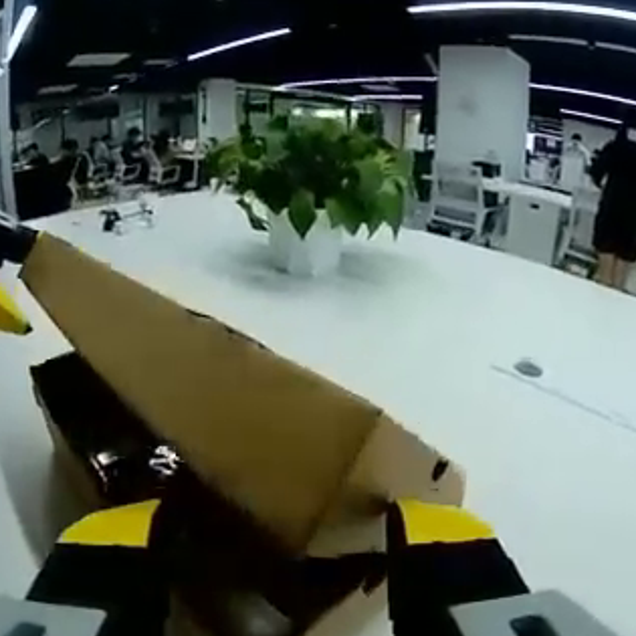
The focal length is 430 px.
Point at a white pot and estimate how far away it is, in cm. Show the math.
Location: (309, 255)
Endpoints: (269, 243), (342, 243)
Apparent span = 342 - 269 = 73 px
Physical span ≈ 13.7 cm
Distance = focal length × physical span / apparent span = 430 × 13.7 / 73 = 80.7 cm
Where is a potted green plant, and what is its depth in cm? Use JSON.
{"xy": [315, 180], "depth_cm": 68.0}
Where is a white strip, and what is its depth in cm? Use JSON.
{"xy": [449, 9], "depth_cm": 320.8}
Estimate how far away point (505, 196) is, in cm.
296.5
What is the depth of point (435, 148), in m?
5.227
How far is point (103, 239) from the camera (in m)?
1.082
